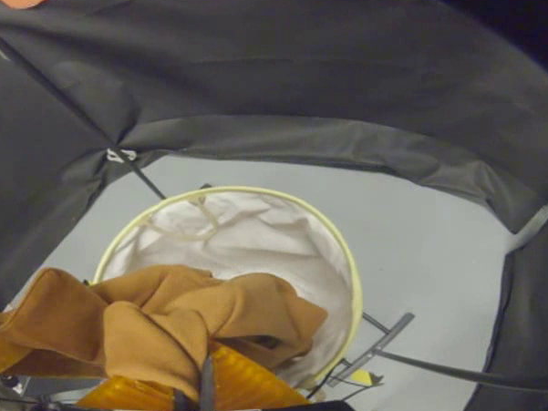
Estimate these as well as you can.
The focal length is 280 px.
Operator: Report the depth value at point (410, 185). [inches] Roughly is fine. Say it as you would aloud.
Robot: Thirty inches.
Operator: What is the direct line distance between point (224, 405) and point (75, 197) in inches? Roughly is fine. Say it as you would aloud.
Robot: Fifty inches.
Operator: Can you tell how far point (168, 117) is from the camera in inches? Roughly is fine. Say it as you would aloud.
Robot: Thirty-three inches.
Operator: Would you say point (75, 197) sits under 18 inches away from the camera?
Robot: No.
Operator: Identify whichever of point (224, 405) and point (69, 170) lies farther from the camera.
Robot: Point (69, 170).
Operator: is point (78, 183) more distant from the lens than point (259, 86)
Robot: Yes.
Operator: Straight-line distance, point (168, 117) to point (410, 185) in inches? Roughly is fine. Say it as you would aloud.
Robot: Thirty-two inches.
